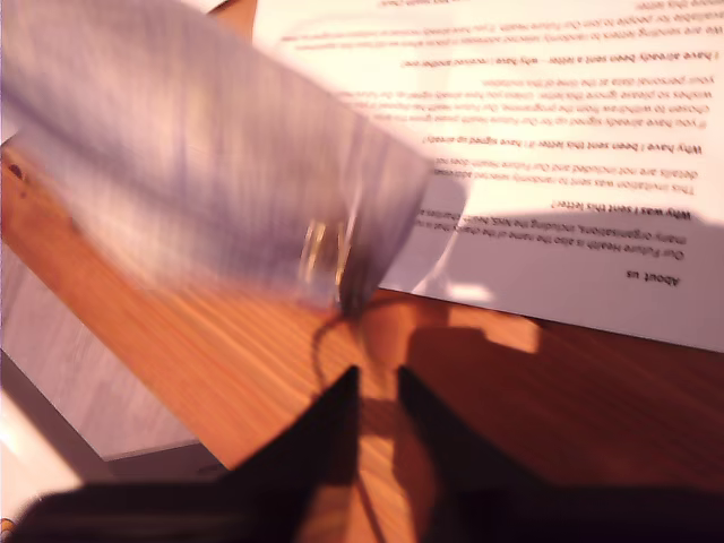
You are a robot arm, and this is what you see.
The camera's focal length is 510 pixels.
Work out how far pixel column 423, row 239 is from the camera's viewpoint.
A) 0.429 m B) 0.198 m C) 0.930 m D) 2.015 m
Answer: B) 0.198 m
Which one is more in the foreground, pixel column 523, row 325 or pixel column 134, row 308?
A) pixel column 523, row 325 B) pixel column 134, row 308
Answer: A) pixel column 523, row 325
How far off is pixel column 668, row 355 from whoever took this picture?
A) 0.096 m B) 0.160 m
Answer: B) 0.160 m
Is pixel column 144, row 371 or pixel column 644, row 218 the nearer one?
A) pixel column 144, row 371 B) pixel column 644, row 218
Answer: B) pixel column 644, row 218
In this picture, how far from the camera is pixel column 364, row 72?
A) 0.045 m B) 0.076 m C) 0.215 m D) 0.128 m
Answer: C) 0.215 m
